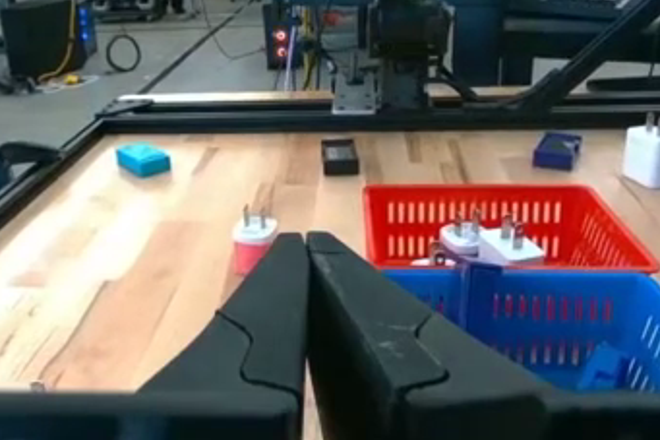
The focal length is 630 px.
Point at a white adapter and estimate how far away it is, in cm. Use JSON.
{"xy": [653, 144], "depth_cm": 53.5}
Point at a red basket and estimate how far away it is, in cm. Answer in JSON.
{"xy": [583, 237], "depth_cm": 41.3}
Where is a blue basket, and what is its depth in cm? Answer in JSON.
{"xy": [540, 314], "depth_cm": 33.1}
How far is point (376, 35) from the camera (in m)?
0.691
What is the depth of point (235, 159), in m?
0.671
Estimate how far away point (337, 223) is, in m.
0.523
